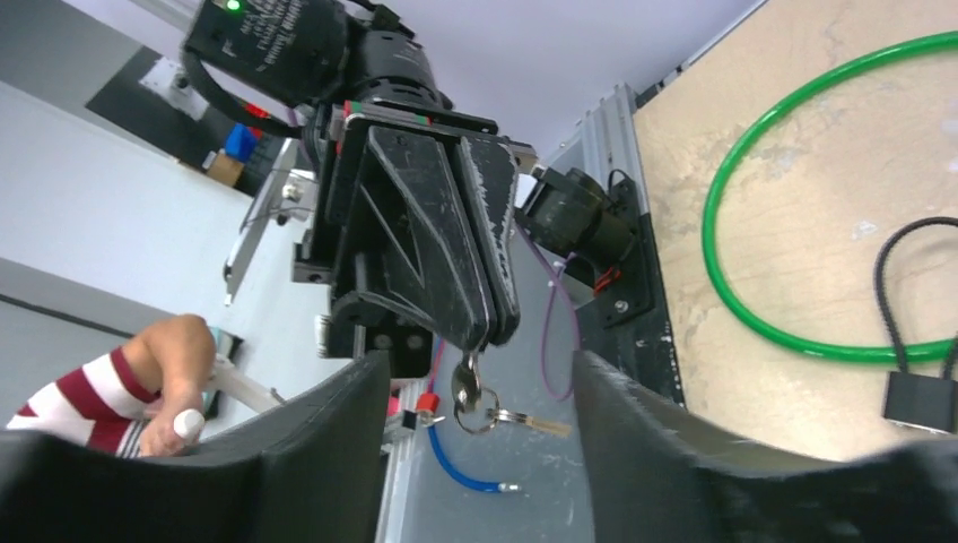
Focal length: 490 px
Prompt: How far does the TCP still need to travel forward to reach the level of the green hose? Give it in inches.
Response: 3.7 in

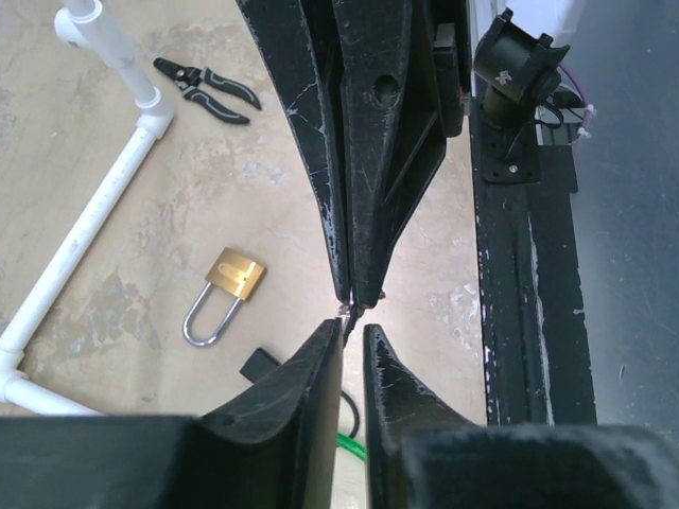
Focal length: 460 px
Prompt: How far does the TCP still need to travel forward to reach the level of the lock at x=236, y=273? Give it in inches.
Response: 10.1 in

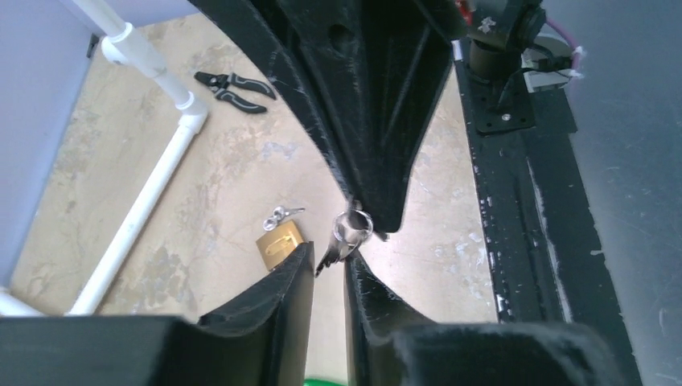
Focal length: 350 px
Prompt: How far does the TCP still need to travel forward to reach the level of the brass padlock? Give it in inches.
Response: 6.5 in

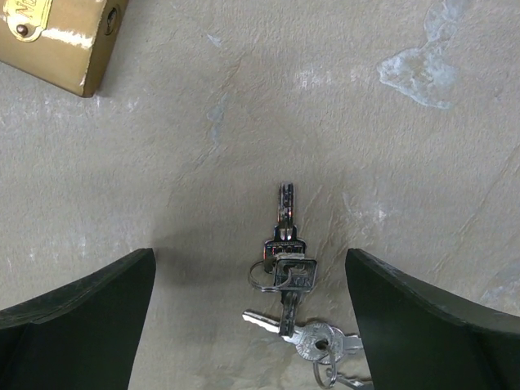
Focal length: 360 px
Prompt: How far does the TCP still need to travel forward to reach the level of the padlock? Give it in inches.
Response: 1.5 in

